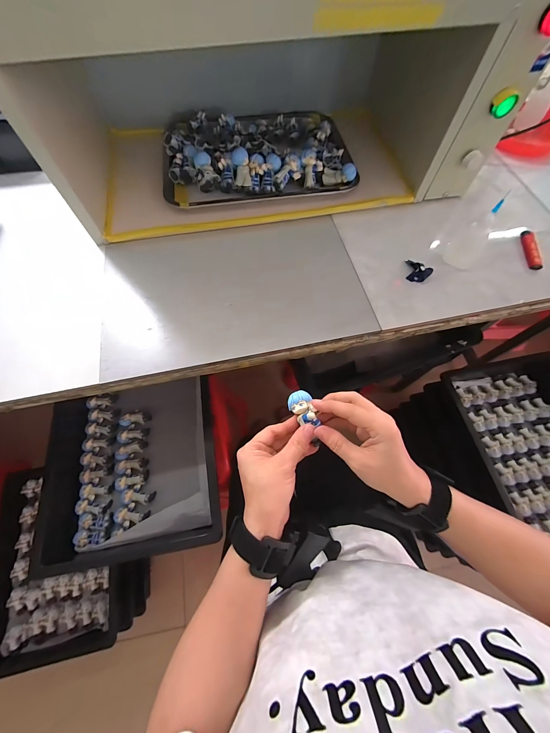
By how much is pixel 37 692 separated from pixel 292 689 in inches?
64.78

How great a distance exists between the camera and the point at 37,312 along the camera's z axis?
41.4 centimetres

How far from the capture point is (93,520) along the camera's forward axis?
0.522 m

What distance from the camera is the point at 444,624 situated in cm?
20.5

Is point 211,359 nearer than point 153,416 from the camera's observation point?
Yes

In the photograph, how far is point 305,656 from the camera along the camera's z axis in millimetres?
206

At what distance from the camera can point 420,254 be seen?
1.462ft

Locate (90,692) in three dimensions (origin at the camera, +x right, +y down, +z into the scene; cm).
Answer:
(-77.9, 137.8, 115.2)

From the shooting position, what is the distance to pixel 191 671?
0.228 meters

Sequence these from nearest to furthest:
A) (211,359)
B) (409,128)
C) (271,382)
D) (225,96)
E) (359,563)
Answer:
1. (359,563)
2. (211,359)
3. (409,128)
4. (225,96)
5. (271,382)

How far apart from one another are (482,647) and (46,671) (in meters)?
1.726

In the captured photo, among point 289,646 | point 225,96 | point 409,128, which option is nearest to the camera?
point 289,646

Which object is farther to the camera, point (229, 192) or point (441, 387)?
point (441, 387)

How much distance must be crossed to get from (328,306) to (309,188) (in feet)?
0.782

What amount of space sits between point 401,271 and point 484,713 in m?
0.459

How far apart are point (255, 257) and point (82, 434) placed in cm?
52.1

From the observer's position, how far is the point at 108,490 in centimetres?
54.9

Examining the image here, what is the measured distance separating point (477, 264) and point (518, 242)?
12.2 cm

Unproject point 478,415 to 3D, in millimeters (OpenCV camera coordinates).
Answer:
(516, 125, 691)

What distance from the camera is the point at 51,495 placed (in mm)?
495

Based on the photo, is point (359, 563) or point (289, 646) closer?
point (289, 646)

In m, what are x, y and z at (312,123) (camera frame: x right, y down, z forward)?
(0.077, -0.491, 0.551)

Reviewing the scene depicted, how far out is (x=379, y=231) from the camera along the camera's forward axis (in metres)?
0.479
